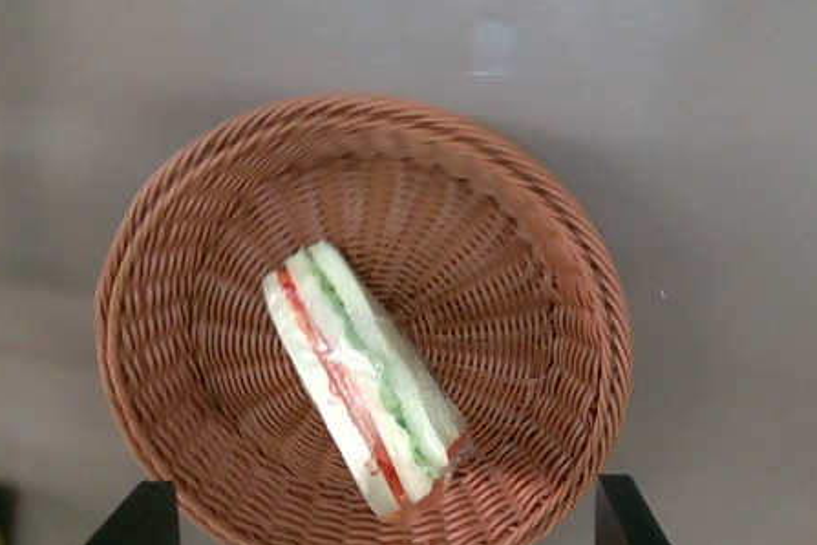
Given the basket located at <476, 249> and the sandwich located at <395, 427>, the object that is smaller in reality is the sandwich.
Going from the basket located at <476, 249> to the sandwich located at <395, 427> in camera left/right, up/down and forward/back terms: 4.3 centimetres to the left, 8.2 centimetres down and 7.5 centimetres back.
